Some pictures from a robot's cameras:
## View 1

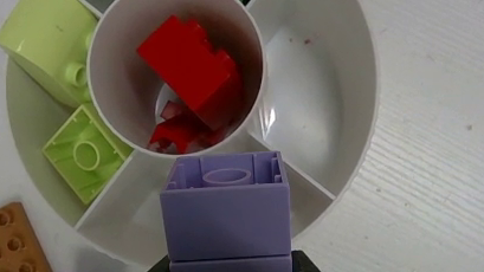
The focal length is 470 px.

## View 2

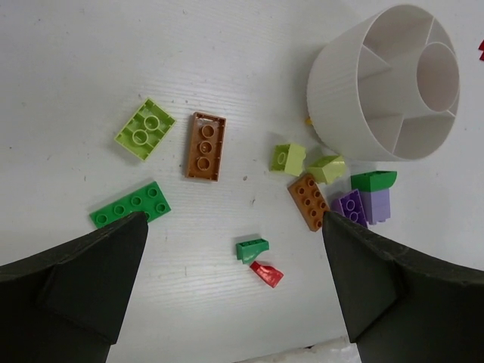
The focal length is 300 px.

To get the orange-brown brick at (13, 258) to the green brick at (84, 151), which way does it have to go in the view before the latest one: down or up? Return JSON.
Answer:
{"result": "up"}
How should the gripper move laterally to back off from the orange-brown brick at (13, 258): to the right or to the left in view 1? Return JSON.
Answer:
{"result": "right"}
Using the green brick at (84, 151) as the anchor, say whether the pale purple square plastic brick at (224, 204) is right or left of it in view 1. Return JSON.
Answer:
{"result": "right"}
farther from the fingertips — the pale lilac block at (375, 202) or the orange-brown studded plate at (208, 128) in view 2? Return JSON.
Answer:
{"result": "pale lilac block"}
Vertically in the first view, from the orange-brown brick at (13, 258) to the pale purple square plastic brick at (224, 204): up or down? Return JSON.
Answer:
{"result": "up"}
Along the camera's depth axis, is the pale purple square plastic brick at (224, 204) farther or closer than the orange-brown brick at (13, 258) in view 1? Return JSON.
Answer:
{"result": "closer"}
